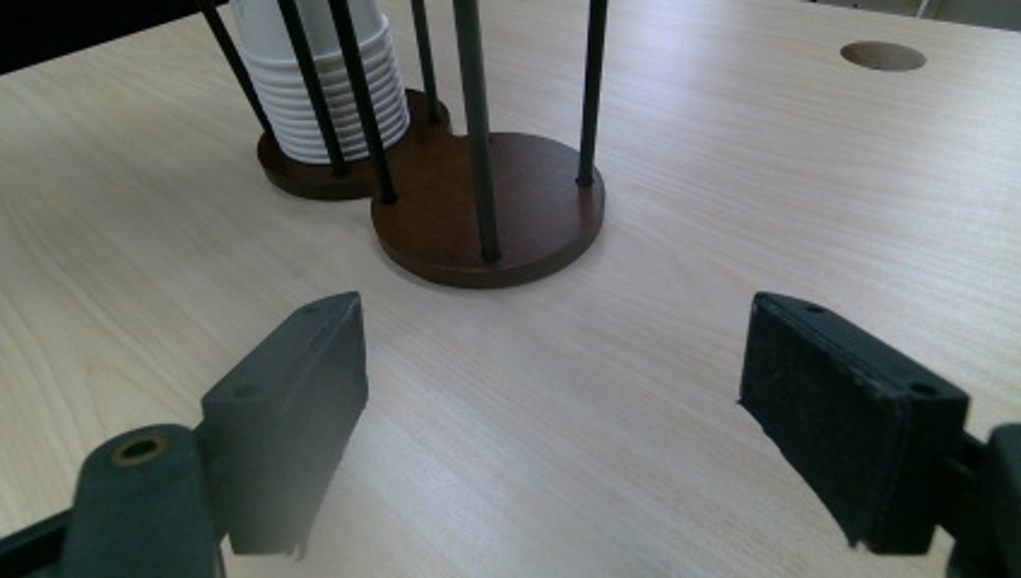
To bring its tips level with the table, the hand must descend 2.5 in.
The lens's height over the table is 5.9 in.
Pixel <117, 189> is 0.0 in above the table.
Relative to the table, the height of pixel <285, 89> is 2.0 in.
